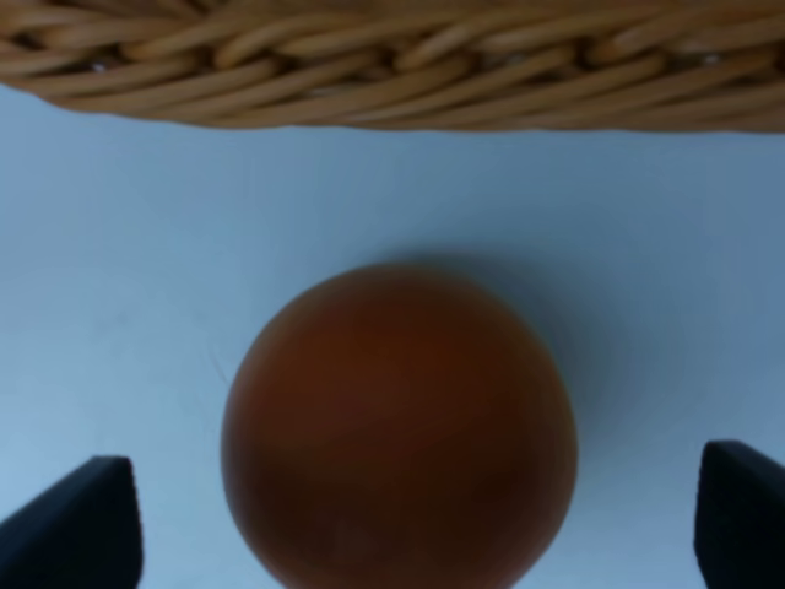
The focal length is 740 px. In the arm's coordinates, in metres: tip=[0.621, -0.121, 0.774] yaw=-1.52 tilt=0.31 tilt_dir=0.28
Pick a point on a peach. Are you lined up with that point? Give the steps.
Peach: pixel (399, 422)
Where the gripper would land: (419, 489)
Error right in the picture ≈ -0.003 m
Error up in the picture ≈ 0.011 m
Picture right, in the arm's axes = (cos(yaw), sin(yaw)) = (cos(-1.52), sin(-1.52)) = (0.051, -0.999)
Picture up, in the arm's axes = (-sin(yaw), cos(yaw)) = (0.999, 0.051)
Move = error right × picture right + error up × picture up = -0.003 × (0.051, -0.999) + 0.011 × (0.999, 0.051) = (0.011, 0.004) m
Target = tip + move = (0.621, -0.121) + (0.011, 0.004) = (0.632, -0.117) m
Length of the move = √(0.011² + 0.004²) = 0.012 m
Lined up (within 0.02 m)? 0.012 < 0.02, so yes
